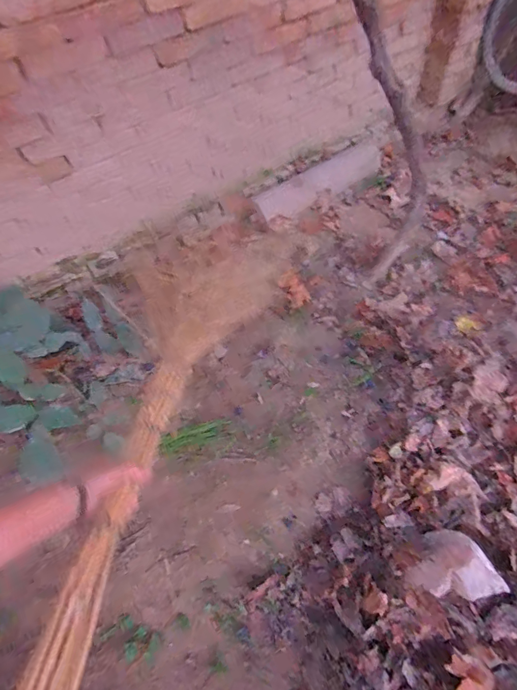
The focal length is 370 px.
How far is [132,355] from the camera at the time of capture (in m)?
1.262

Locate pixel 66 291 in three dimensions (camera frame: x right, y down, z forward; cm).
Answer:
(-73.4, -20.4, 141.6)

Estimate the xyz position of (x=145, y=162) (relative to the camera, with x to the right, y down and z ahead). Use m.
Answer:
(-0.422, -0.682, 1.381)

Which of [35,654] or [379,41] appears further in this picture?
[379,41]

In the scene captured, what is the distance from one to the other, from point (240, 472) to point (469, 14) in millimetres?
2245

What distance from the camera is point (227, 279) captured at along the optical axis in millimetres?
1356

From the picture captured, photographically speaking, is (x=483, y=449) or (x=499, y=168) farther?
(x=499, y=168)

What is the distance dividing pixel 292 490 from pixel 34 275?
1.196 meters

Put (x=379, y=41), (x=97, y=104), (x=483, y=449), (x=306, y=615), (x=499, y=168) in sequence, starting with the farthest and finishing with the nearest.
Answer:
1. (x=499, y=168)
2. (x=379, y=41)
3. (x=97, y=104)
4. (x=483, y=449)
5. (x=306, y=615)

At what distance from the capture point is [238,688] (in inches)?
33.38

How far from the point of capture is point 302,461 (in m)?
1.049

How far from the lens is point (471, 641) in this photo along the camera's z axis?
2.516 ft

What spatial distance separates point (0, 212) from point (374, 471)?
140.0 cm

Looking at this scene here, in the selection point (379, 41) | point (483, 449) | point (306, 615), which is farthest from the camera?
point (379, 41)

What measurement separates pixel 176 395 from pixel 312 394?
44.9cm

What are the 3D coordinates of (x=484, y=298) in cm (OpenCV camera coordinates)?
(77.8, -15.9, 127.3)

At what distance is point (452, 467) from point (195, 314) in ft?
2.965

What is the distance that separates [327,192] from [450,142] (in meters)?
0.829

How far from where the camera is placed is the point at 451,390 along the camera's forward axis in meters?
1.069

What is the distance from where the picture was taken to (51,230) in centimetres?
134.4

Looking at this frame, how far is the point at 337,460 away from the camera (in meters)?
1.038

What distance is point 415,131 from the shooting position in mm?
2035
